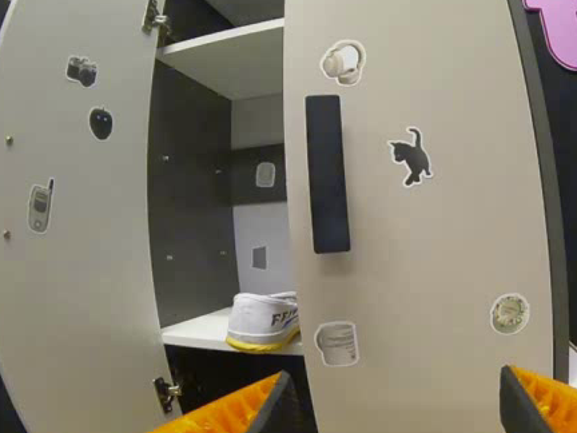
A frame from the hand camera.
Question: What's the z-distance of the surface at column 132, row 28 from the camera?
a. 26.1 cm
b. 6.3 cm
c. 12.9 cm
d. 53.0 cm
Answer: d

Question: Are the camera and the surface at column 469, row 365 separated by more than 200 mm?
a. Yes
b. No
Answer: a

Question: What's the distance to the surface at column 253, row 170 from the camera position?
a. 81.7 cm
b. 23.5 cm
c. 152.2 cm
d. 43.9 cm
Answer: a

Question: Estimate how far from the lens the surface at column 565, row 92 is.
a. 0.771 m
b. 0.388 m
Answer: a

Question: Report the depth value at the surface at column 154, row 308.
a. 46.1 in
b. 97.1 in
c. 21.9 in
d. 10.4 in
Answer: c

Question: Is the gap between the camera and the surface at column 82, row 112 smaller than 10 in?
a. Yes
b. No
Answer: b

